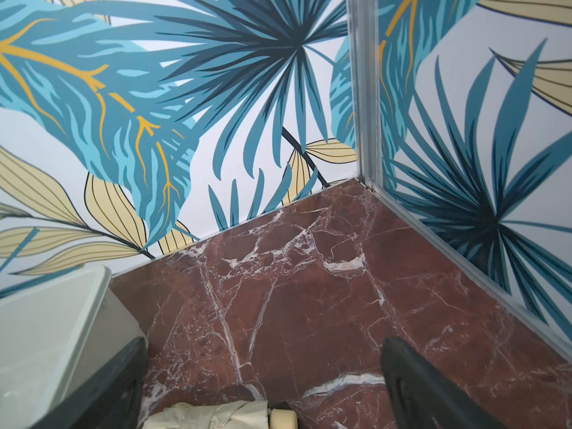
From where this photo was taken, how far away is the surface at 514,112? about 26.8 cm
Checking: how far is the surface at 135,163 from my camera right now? about 43.1 cm
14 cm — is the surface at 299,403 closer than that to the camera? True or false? false
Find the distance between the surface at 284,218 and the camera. about 51.1 cm
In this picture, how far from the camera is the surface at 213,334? about 35.3 cm
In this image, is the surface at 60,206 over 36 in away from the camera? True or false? false
